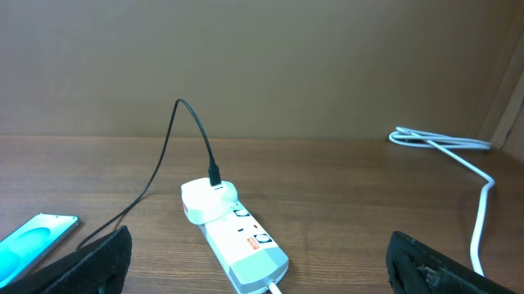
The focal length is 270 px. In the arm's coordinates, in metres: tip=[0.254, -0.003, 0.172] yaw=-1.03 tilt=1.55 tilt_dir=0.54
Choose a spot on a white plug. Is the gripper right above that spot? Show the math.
White plug: at (208, 200)
Spot straight below the gripper: below the image
Offset right in the image: about -0.064 m
Offset up in the image: about 0.199 m
Image right, in the arm's axes = (cos(yaw), sin(yaw)) = (cos(-1.03), sin(-1.03)) = (0.515, -0.857)
Image up, in the arm's axes = (-sin(yaw), cos(yaw)) = (0.857, 0.515)
Move = offset right * image right + offset up * image up = -0.064 * (0.515, -0.857) + 0.199 * (0.857, 0.515) = (0.138, 0.157) m
Goal = tip + move = (0.254, -0.003) + (0.138, 0.157) = (0.392, 0.154) m
Distance to move = sqrt(0.138^2 + 0.157^2) = 0.209 m
Lined up (within 0.02 m)? 0.209 >= 0.02, so no
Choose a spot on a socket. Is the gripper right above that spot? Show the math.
Socket: at (241, 240)
Spot straight below the gripper: below the image
Offset right in the image: about -0.020 m
Offset up in the image: about 0.163 m
Image right, in the arm's axes = (cos(yaw), sin(yaw)) = (cos(-1.03), sin(-1.03)) = (0.515, -0.857)
Image up, in the arm's axes = (-sin(yaw), cos(yaw)) = (0.857, 0.515)
Move = offset right * image right + offset up * image up = -0.020 * (0.515, -0.857) + 0.163 * (0.857, 0.515) = (0.129, 0.101) m
Goal = tip + move = (0.254, -0.003) + (0.129, 0.101) = (0.383, 0.098) m
Distance to move = sqrt(0.129^2 + 0.101^2) = 0.164 m
Lined up (within 0.02 m)? 0.164 >= 0.02, so no
